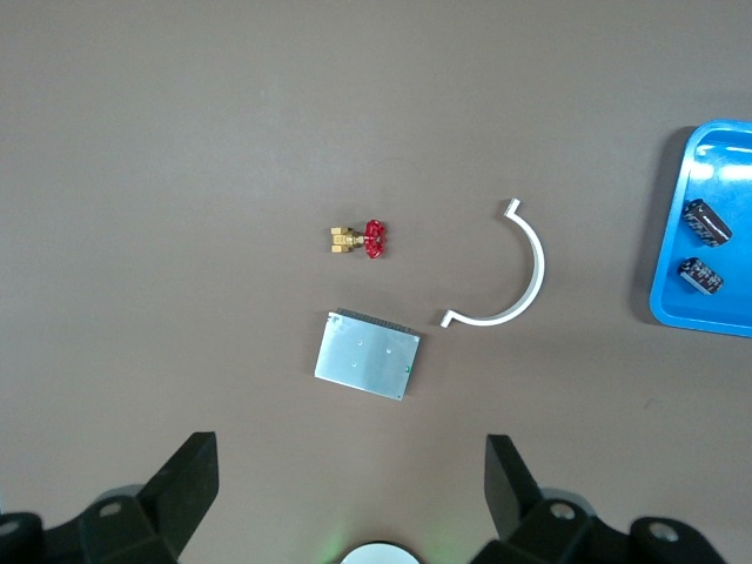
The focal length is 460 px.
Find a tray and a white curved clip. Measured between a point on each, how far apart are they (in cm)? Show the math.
Tray: pixel (717, 165), depth ≈ 58.6 cm
White curved clip: pixel (538, 261), depth ≈ 60.9 cm
Offset in the image plane ≈ 25.8 cm
Depth offset = 60.9 − 58.6 = 2.3 cm
Distance = √(offset in the image plane² + depth offset²) = √(25.8² + 2.3²) = 25.9 cm
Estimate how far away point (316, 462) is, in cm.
71.0
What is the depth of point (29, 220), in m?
0.681
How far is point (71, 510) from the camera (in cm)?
76.4
